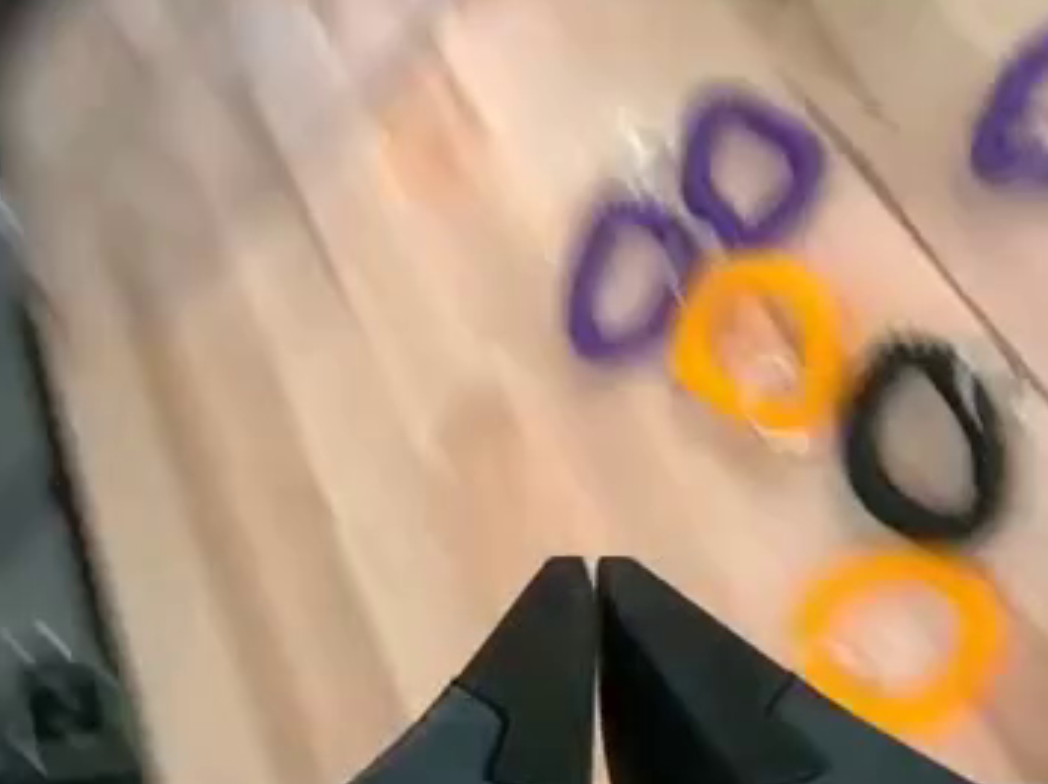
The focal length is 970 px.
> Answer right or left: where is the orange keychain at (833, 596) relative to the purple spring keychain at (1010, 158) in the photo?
left
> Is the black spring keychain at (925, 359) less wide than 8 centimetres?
yes
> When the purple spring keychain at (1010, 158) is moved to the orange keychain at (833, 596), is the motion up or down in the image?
down
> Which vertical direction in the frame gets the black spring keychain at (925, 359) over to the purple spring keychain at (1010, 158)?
up
